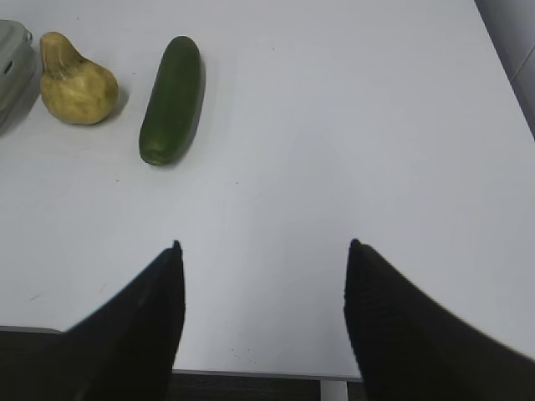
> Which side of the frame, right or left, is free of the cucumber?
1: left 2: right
2: right
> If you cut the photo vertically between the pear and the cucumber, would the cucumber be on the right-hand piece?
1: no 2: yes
2: yes
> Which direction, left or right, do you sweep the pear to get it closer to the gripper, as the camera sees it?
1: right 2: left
1: right
